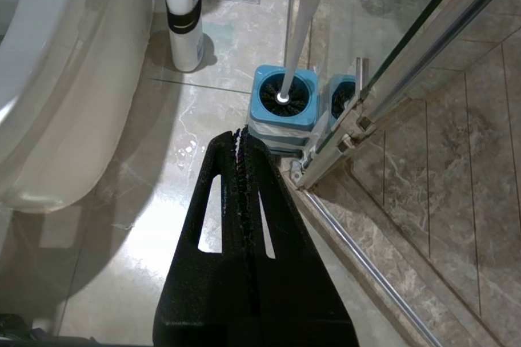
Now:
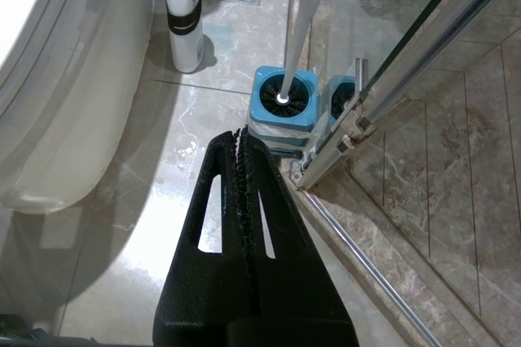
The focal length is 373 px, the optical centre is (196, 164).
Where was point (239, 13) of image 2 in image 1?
[239, 12]
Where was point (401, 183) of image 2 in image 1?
[402, 182]
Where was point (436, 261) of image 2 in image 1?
[436, 261]
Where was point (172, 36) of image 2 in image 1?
[172, 35]
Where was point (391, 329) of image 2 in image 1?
[391, 328]
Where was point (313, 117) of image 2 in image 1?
[314, 117]
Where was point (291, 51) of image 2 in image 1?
[291, 50]
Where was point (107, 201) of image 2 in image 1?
[106, 200]
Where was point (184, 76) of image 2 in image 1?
[184, 75]
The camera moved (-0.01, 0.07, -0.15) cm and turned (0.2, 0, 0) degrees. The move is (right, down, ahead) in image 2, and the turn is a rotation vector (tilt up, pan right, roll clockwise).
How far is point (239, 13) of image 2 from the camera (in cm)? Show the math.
Same point in image 1: (239, 12)
Lens distortion: small
Without the rotation = (239, 12) rotated by (-0.2, 0, 0) degrees = (239, 14)
Disparity in y = 14 - 13 = 1 px, too small to triangulate
Depth ~ 84.0 cm
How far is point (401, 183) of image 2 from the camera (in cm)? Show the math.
Same point in image 1: (402, 182)
Lens distortion: small
Without the rotation = (402, 182) rotated by (-0.2, 0, 0) degrees = (402, 183)
Disparity in x = 402 - 401 = 1 px, too small to triangulate
Depth ~ 66.7 cm
